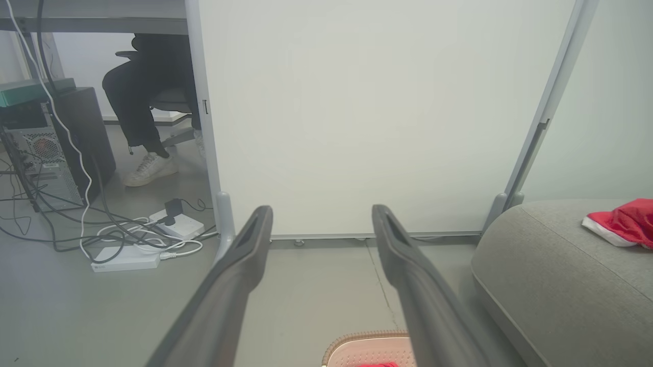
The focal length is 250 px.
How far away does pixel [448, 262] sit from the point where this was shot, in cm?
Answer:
It's about 89.6 cm away.
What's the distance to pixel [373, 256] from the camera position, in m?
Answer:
I'd say 0.896 m.
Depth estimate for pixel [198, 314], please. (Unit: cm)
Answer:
That's 6.2 cm.
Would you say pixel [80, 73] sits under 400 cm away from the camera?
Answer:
Yes
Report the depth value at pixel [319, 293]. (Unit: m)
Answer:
0.741 m.
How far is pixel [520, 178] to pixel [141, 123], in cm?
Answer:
That's roughly 164.5 cm.
